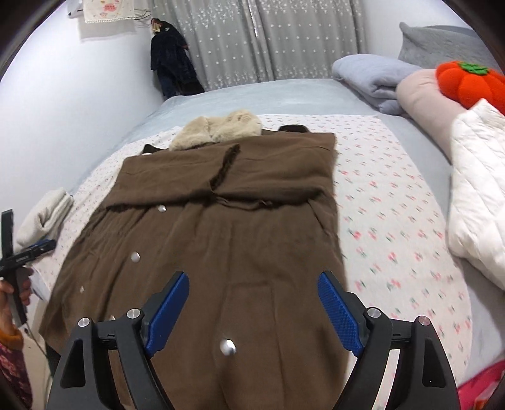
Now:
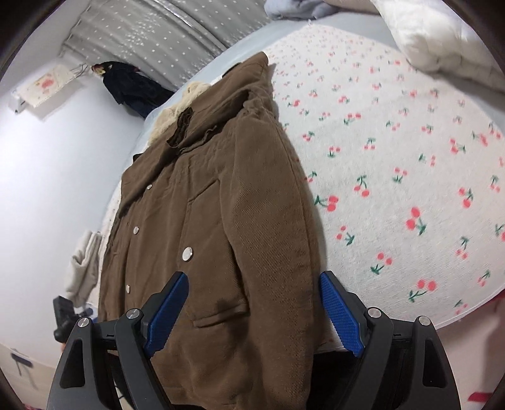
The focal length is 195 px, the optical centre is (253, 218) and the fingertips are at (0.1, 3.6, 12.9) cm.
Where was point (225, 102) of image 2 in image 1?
[293, 187]
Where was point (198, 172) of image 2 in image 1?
[245, 255]
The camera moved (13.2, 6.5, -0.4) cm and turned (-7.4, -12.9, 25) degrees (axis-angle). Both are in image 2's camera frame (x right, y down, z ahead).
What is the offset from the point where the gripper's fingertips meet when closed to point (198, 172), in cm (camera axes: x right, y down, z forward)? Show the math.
Same point in image 1: (245, 255)
Lens distortion: small
With the camera's turn undone = (245, 255) rotated by (7.4, 12.9, -25) degrees = (299, 221)
Shift in x = 299 - 198 = 101 px
Pixels from centre = 299 - 253 = 46 px
Depth = (focal length · move right - pixels from centre · move ahead) / shift = (195 · 13.2 - 46 · (-0.4)) / 101 = (2574 - (-18.4)) / 101 = 2592.4 / 101 = 25.7 cm
Right of the camera ≈ -7.6 cm
Down from the camera ≈ -6.4 cm
From the fingertips = (right, down, depth) - fingertips = (-7.6, -6.4, 25.7) - (0.1, 3.6, 12.9) = (-7.7, -10.0, 12.8) cm
Would the fingertips close on that exact spot? no
